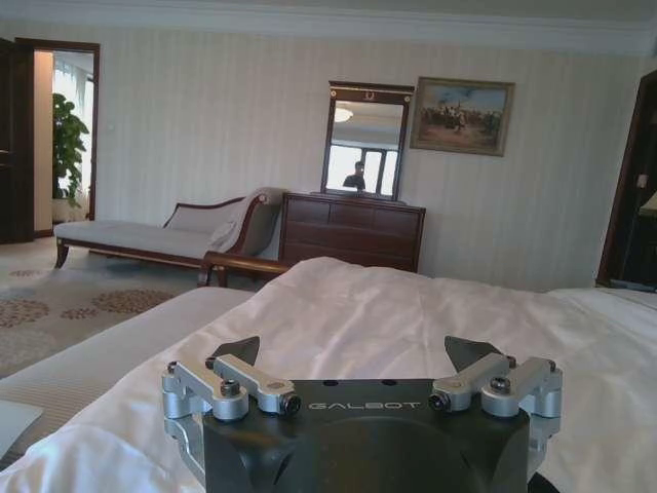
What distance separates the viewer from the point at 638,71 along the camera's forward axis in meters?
3.209

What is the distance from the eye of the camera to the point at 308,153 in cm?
368.7

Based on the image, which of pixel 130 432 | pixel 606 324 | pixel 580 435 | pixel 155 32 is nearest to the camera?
pixel 130 432

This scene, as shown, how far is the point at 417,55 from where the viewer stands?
3444 millimetres

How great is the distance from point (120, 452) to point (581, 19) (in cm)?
403.8

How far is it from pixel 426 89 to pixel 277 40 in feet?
4.579

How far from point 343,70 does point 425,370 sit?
10.939 feet

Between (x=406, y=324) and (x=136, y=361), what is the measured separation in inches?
27.80

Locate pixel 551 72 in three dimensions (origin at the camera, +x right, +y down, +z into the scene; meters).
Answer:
(1.821, -1.473, 3.303)

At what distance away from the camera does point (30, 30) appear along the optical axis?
393.3 centimetres

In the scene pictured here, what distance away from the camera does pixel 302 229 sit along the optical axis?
130.42 inches

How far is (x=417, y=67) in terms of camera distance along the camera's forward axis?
11.336 feet

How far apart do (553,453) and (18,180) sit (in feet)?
16.556

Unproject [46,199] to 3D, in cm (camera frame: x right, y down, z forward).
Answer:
(-320.1, -58.3, 452.8)

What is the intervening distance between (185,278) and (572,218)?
335.0 cm

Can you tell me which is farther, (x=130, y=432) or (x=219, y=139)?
(x=219, y=139)

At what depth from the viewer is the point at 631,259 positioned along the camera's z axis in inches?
125.98

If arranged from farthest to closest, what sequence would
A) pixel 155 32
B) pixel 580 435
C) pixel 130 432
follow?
pixel 155 32 → pixel 580 435 → pixel 130 432

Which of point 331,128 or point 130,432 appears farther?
point 331,128

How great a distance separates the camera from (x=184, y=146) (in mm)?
3857

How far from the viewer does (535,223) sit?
3465 mm

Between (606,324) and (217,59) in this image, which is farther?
(217,59)

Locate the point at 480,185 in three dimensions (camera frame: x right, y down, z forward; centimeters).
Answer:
(130.5, -57.3, 349.8)
